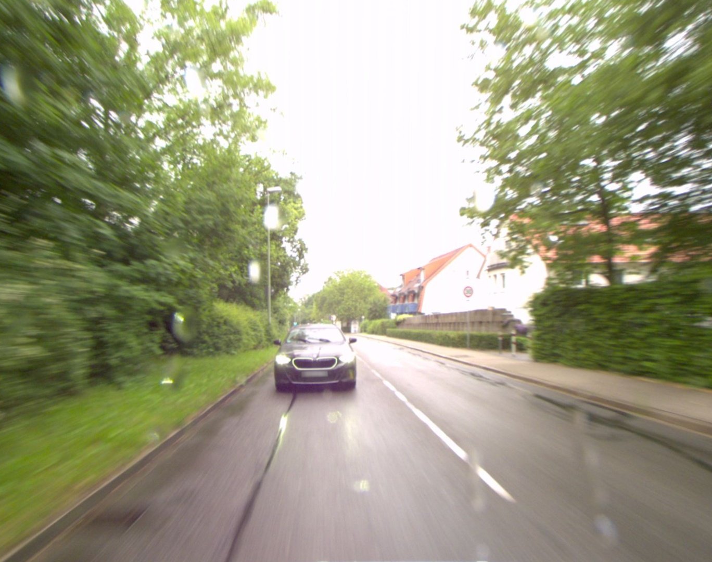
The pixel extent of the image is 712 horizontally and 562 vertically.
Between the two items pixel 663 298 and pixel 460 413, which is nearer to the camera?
pixel 460 413

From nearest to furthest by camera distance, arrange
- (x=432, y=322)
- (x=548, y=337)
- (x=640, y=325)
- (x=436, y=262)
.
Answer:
(x=640, y=325), (x=548, y=337), (x=432, y=322), (x=436, y=262)

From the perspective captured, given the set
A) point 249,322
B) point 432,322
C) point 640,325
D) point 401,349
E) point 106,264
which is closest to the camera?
point 106,264

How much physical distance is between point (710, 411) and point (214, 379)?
31.9 ft

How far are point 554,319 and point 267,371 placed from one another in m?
9.33

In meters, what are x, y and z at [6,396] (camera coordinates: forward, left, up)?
(4.98, 3.97, -1.30)

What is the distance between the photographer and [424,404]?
30.4 ft

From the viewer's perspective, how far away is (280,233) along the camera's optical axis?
101 feet

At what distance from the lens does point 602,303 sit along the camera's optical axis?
12.8 metres

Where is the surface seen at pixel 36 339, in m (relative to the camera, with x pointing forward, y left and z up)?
(5.60, 4.02, -0.73)

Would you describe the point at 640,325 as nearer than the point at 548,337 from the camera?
Yes

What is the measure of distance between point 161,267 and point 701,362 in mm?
11364

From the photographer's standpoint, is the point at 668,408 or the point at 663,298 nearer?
the point at 668,408

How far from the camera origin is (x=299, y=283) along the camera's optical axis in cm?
3836

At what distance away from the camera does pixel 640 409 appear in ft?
27.1

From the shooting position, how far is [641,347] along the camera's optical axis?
36.9 ft

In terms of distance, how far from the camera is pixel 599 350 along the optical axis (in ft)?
42.1

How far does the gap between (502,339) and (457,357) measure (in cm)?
205

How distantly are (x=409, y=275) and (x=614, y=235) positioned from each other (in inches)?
2201

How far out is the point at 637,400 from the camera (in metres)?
9.38

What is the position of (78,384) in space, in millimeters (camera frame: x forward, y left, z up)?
(7115, 4435, -1652)

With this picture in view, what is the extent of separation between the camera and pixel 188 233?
1322 cm

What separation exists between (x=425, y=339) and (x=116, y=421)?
28.9 m
